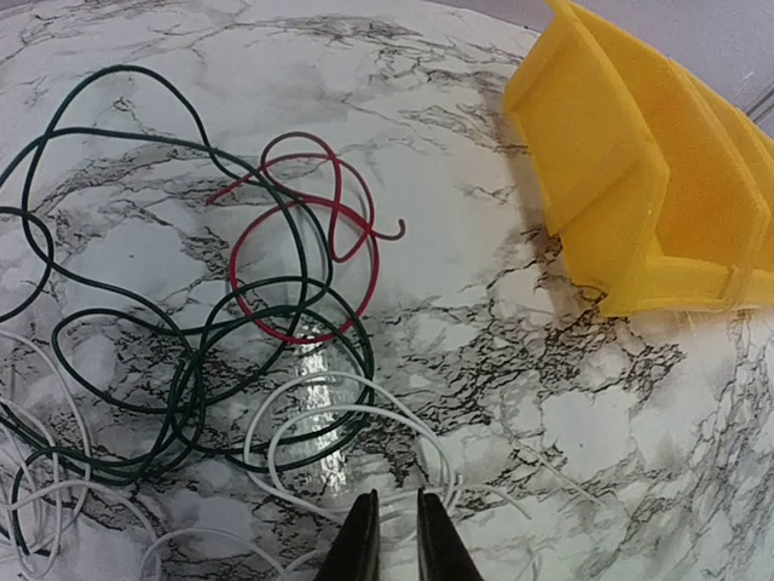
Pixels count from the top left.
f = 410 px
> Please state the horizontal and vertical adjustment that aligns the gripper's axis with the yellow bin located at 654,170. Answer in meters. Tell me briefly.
Go 0.099 metres right and 0.078 metres up.
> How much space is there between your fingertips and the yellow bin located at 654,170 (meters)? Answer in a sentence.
The yellow bin located at 654,170 is located 0.147 metres from the end effector's fingertips.
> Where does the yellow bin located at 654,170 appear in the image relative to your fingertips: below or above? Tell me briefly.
The yellow bin located at 654,170 appears above the fingertips in the image.
